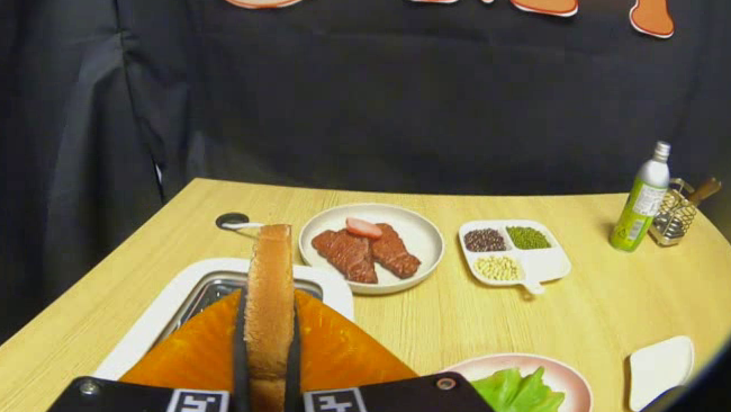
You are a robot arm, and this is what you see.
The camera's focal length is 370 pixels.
foreground pick, the divided white dish seen at (542, 266) vs the spot at pixel (522, 144):
The divided white dish seen at (542, 266).
the round plate seen at (421, 241) depth estimate:
22.5 inches.
the metal inset seen at (197, 295) distance to camera:
9.0 inches.
